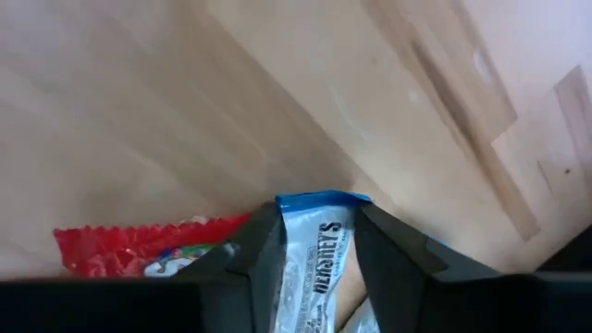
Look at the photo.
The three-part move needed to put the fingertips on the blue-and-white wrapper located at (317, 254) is 0.3 centimeters to the left, 0.6 centimeters down and 1.4 centimeters back.
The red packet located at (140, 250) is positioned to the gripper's left.
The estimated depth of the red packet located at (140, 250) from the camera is 8.4 centimeters.
